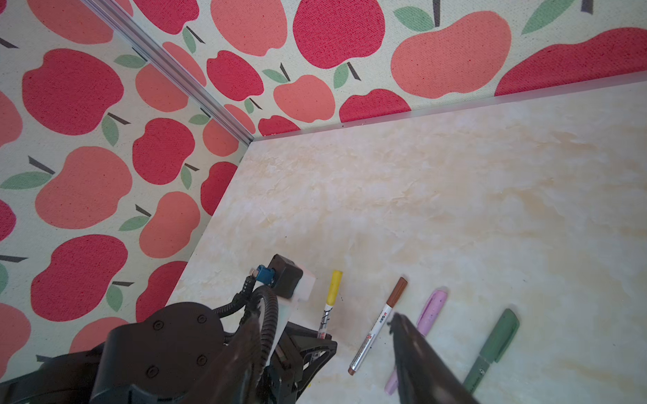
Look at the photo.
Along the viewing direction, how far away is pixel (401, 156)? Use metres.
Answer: Roughly 0.451 metres.
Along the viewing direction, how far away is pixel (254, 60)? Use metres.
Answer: Roughly 0.562 metres.
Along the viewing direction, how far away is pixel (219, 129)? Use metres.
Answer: Roughly 0.805 metres.
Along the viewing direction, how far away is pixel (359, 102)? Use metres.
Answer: Roughly 0.553 metres.
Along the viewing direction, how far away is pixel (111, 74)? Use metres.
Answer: Roughly 0.578 metres.
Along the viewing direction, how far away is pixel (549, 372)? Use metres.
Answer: Roughly 0.236 metres.
